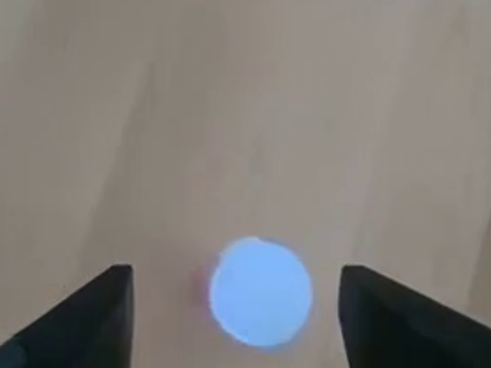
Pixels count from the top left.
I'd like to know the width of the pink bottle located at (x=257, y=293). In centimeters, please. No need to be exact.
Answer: 3 cm
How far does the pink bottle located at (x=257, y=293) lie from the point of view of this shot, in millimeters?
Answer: 147 mm
